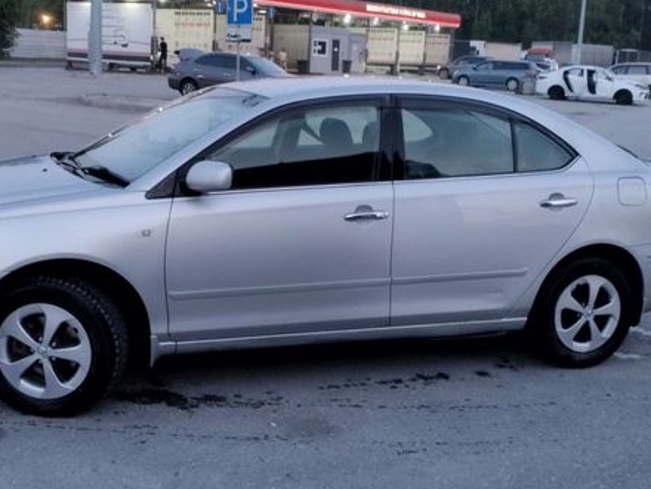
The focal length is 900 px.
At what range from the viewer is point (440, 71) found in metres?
52.0

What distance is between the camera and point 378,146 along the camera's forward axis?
4.71m

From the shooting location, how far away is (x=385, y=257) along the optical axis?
4.61 meters

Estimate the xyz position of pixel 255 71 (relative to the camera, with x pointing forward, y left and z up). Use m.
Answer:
(26.47, 2.08, 5.13)

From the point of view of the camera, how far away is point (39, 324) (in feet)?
13.4

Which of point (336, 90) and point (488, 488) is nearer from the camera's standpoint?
point (488, 488)

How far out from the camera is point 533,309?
200 inches

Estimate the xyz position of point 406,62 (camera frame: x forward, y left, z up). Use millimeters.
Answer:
(65005, -5809, 13149)

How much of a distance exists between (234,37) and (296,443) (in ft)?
50.8

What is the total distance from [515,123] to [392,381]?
1.60 m

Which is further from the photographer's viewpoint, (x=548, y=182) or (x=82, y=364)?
(x=548, y=182)

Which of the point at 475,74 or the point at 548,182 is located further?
the point at 475,74

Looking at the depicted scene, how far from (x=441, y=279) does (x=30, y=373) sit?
2.12 m

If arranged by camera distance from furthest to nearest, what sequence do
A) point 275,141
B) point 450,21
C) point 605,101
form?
point 450,21 → point 605,101 → point 275,141

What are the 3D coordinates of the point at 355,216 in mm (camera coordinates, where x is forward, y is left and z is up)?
(4510, -151, 141)

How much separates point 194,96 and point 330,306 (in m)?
1.76

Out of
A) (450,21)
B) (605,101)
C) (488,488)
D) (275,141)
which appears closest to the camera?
(488,488)

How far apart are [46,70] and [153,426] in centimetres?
4244

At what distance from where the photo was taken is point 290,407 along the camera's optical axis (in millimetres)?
4463

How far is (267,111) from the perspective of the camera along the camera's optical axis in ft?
15.0

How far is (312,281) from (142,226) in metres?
0.90

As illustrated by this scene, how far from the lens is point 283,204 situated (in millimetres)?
4399

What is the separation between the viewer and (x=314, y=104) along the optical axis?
15.4 feet
